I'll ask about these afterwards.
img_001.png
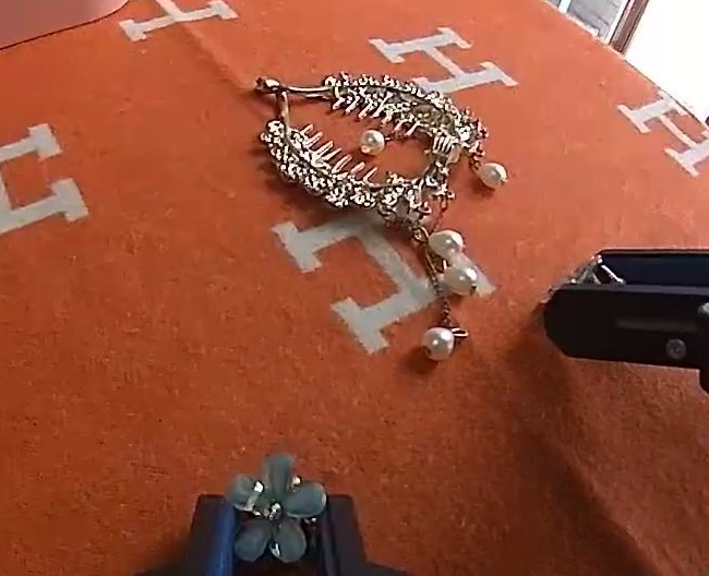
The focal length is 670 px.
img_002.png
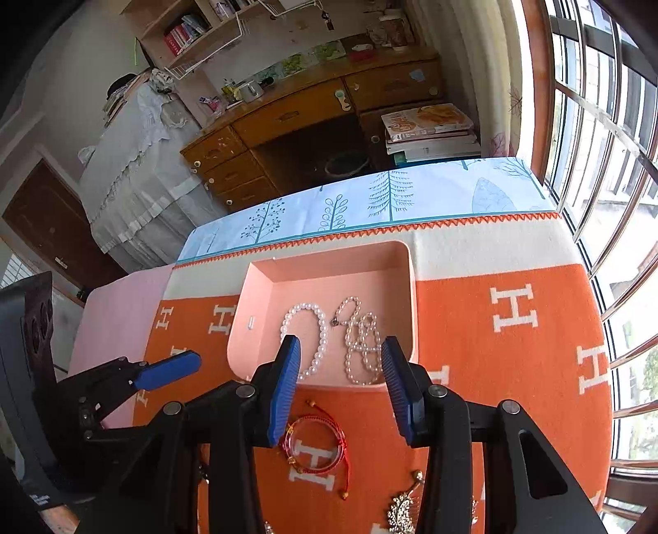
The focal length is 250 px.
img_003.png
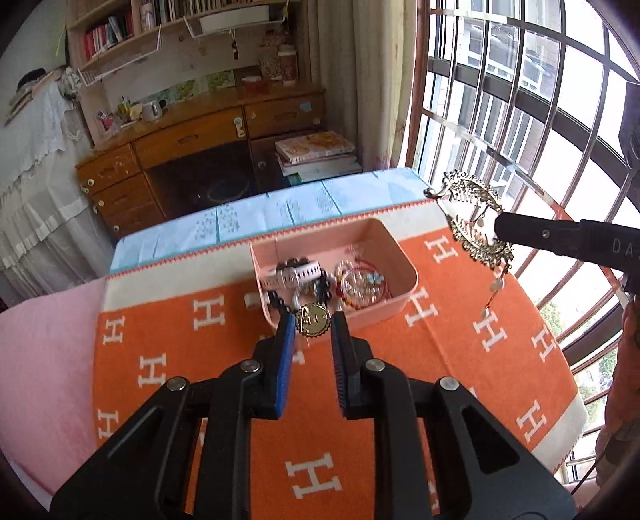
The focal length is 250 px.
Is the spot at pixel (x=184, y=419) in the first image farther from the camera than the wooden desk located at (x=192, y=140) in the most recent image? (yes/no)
No.
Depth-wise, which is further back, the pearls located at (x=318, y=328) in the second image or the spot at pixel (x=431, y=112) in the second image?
The spot at pixel (x=431, y=112) in the second image.
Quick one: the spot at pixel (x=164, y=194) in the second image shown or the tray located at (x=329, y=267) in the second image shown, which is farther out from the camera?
The spot at pixel (x=164, y=194) in the second image shown.
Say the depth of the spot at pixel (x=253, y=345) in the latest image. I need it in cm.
About 26.3 cm.
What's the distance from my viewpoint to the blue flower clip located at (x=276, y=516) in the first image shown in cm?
About 11.9 cm.
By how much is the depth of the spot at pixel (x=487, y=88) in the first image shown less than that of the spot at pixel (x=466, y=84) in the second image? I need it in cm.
25.0 cm.
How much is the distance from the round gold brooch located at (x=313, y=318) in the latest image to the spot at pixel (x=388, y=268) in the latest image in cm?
About 21.5 cm.
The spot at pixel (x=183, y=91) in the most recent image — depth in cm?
About 104.6 cm.
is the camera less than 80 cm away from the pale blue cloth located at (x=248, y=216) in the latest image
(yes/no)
Yes.
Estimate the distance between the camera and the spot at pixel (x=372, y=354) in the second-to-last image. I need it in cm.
About 22.0 cm.
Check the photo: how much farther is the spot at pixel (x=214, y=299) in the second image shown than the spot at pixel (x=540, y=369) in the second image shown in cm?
About 19.0 cm.
